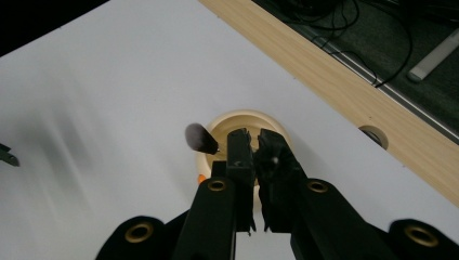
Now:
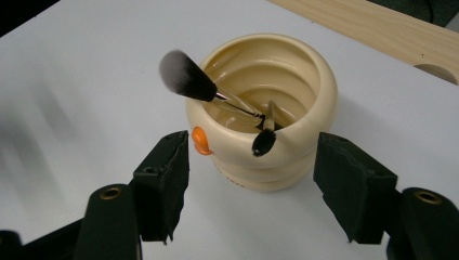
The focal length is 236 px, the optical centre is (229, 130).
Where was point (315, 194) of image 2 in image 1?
hidden
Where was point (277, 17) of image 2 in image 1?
[268, 69]
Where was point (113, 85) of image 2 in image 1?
[130, 105]
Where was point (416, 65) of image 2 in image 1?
[361, 126]
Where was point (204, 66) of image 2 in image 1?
[210, 128]
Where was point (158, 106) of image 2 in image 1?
[167, 130]
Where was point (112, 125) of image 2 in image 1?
[128, 140]
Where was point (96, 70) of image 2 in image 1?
[116, 89]
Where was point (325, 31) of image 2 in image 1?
[302, 88]
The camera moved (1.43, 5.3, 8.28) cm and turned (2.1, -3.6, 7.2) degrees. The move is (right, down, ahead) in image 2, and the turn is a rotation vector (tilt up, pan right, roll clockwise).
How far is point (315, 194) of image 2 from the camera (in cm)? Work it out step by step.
In image 1: hidden, so can't triangulate
Depth ~ 20.7 cm
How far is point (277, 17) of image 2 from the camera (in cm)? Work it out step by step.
In image 1: (268, 69)
Lens distortion: small
Corrected for the turn = (268, 69) rotated by (-2.1, 3.6, -7.2) degrees = (275, 72)
Parallax in y = 72 - 17 = 55 px
Pixels from centre = 72 - 130 = -58 px
Depth = (focal length * move down - pixels from centre * move ahead) / parallax = (236 * 5.3 - (-58) * 8.28) / 55 = (1250.8 - (-480.24)) / 55 = 1731.04 / 55 = 31.5 cm
